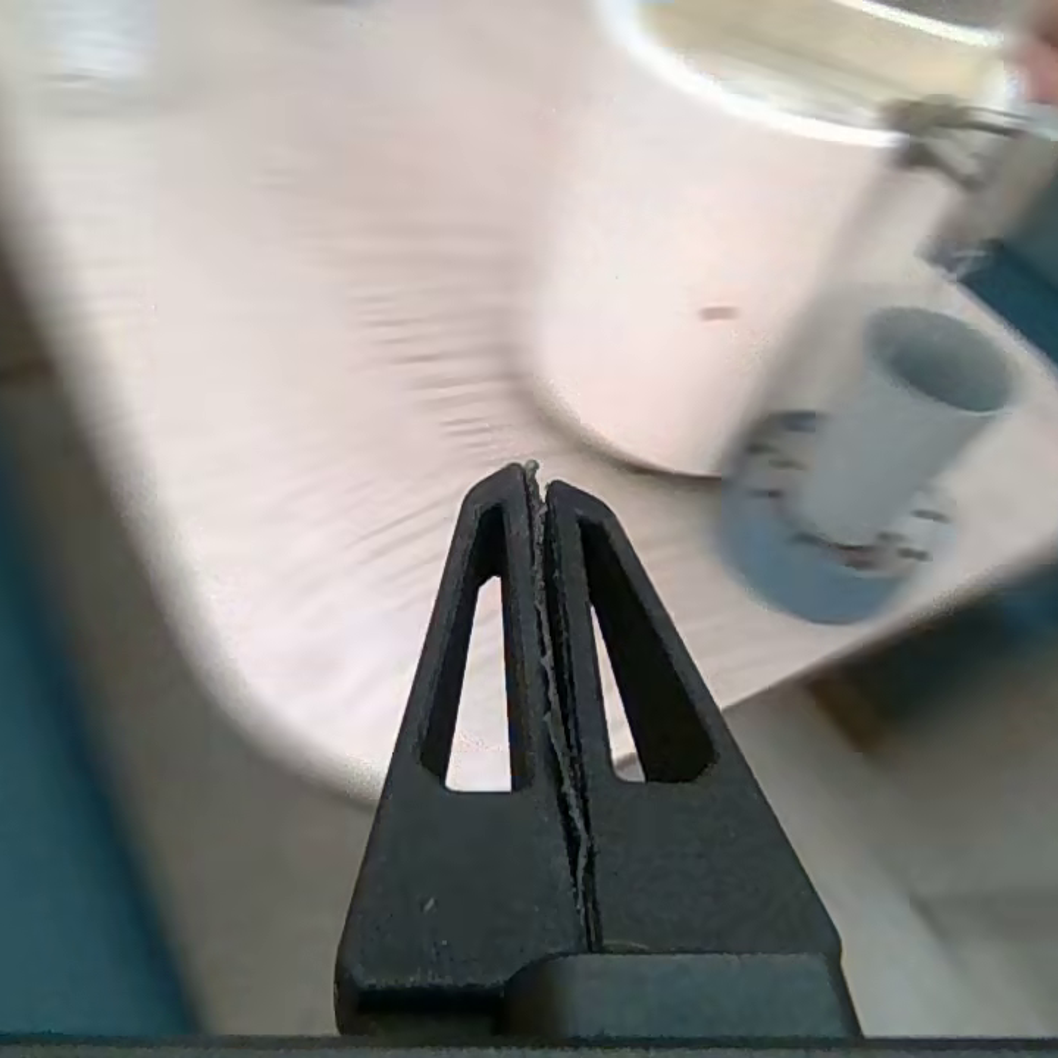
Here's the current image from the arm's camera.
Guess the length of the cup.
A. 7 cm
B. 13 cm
B.

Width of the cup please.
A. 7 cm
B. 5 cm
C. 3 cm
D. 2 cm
A.

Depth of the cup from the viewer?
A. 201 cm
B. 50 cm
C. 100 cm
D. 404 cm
B.

